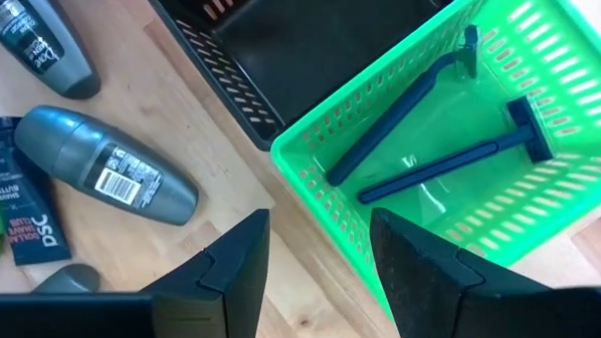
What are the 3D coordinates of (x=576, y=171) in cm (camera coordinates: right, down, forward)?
(14.4, 0.1, 17.1)

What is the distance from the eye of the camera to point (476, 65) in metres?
0.202

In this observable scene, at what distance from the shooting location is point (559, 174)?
179 millimetres

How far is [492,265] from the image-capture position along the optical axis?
6.7 cm

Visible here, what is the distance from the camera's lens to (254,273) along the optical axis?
80 millimetres

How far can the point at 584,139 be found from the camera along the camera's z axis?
18.0 centimetres

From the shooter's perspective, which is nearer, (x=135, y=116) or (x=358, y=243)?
(x=358, y=243)

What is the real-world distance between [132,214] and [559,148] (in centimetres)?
27.9

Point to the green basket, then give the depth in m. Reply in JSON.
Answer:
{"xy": [539, 218], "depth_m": 0.160}

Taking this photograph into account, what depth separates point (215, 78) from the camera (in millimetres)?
171

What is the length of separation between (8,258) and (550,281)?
37.4 centimetres

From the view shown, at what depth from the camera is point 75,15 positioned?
0.235m

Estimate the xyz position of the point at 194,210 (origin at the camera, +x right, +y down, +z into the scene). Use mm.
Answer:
(-69, 27, 213)

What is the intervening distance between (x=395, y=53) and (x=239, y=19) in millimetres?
116

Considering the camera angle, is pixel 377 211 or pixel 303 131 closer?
pixel 377 211

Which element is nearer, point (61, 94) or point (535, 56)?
point (535, 56)

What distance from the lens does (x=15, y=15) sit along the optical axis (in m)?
0.202

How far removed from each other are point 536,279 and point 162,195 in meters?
0.241
